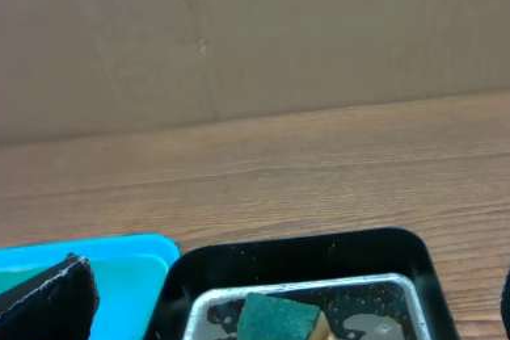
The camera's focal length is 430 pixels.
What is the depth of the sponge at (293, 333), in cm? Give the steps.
Real size: about 5.9 cm
Opposite edges: (237, 326), (330, 338)
Apparent size = sqrt((330 - 237)^2 + (338 - 326)^2) = 94 px
Distance from the camera = focal length * real size / apparent size = 430 * 5.9 / 94 = 27.0 cm
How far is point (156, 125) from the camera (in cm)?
66.0
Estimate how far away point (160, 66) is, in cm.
61.6
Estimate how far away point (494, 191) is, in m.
0.405
